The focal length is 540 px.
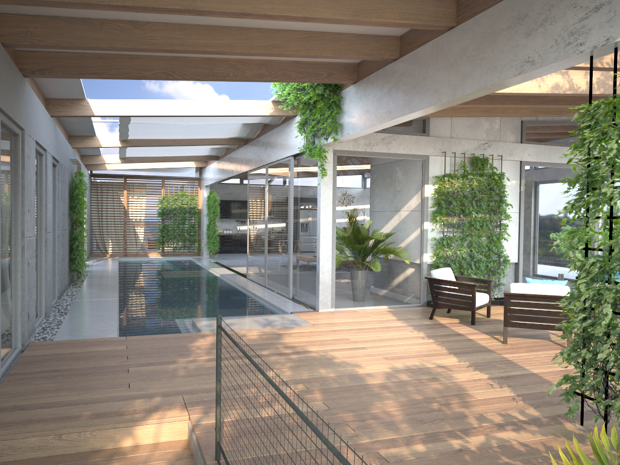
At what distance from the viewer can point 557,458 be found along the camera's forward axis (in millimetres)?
3446

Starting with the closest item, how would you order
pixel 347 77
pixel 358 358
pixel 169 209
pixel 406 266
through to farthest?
pixel 358 358, pixel 347 77, pixel 406 266, pixel 169 209

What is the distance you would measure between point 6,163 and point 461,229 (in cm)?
710

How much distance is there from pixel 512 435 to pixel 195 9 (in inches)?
161

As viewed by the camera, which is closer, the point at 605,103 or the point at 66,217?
the point at 605,103

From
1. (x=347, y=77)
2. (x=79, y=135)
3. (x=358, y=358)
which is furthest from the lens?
(x=79, y=135)

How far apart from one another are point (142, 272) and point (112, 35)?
11.1 meters

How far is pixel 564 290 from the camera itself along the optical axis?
20.8 ft

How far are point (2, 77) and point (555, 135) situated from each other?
9.34m

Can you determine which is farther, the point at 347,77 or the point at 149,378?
the point at 347,77

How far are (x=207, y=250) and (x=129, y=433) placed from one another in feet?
54.3

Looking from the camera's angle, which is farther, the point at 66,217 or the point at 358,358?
the point at 66,217

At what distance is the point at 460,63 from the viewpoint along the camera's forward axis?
5152mm

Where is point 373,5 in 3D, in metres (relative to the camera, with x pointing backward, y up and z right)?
(-4.96, 2.10, 0.59)

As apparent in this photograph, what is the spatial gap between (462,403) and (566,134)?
7821 mm

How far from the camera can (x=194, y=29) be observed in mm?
5515

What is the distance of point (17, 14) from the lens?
4984 millimetres

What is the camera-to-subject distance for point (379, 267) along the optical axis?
30.1 ft

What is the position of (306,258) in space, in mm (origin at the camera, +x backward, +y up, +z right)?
(-9645, -462, -60)

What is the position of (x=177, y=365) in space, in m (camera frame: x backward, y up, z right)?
(-5.48, -1.36, -1.36)

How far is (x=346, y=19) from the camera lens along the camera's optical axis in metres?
4.88

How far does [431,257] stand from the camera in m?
9.37

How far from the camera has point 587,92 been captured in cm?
765
